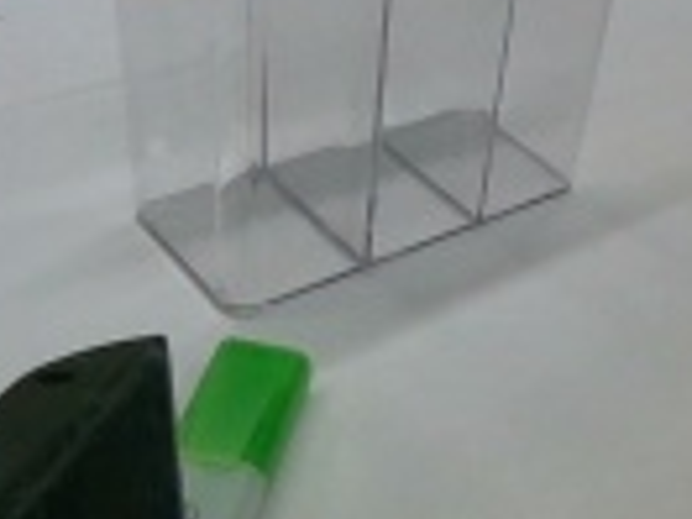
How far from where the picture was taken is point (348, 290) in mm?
321

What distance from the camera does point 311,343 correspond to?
11.93 inches

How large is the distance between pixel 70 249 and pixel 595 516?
16.3 centimetres

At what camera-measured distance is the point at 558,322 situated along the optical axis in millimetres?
314

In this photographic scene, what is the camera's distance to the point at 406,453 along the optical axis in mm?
272

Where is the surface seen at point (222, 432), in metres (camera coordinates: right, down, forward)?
(-0.026, 0.038, 0.257)

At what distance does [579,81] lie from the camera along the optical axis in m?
0.336

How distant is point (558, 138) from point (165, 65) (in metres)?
0.122

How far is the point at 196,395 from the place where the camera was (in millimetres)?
268

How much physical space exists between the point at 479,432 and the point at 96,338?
0.329 ft

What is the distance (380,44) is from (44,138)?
0.450 ft

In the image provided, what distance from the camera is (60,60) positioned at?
41.3 centimetres

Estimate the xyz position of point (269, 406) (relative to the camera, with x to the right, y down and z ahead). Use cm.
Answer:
(-1.6, 3.4, 26.5)

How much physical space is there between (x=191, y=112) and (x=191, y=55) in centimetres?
1.6

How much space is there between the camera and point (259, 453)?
0.256 meters

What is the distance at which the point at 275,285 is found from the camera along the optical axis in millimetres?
311

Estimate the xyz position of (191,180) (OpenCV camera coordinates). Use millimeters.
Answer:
(-37, -19, 299)

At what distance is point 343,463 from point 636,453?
0.072m
